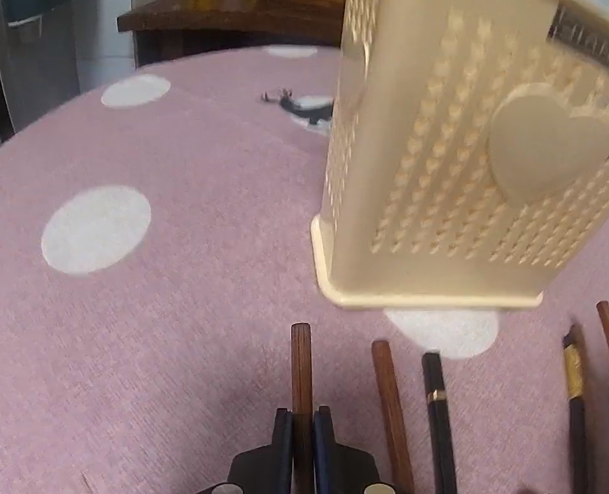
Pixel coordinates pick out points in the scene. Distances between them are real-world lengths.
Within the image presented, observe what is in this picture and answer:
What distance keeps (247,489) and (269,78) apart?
1.200ft

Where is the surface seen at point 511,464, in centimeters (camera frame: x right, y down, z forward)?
(8.9, 8.7, 12.9)

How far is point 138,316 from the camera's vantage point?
161 millimetres

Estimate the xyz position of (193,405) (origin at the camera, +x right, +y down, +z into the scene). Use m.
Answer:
(-0.043, 0.059, 0.136)

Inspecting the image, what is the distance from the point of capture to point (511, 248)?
15.7 centimetres

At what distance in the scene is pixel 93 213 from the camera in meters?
0.205

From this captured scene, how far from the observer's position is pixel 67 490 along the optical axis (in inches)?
4.06

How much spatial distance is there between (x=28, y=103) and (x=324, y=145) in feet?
2.322

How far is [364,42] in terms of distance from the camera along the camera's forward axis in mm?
109

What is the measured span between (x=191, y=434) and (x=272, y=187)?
0.150 metres

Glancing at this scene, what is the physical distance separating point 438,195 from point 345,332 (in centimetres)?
7.2

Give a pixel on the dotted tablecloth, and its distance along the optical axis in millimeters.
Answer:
(111, 339), 151 millimeters

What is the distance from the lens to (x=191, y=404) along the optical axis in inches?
5.34

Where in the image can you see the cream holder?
(480, 173)

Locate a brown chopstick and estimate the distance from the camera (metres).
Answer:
(300, 364), 0.137 metres

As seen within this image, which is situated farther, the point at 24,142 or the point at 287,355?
the point at 24,142

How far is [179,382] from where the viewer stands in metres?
0.142

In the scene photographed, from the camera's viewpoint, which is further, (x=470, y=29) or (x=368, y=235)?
(x=368, y=235)

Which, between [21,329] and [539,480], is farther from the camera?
[21,329]

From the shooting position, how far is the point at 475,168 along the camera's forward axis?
0.413 ft
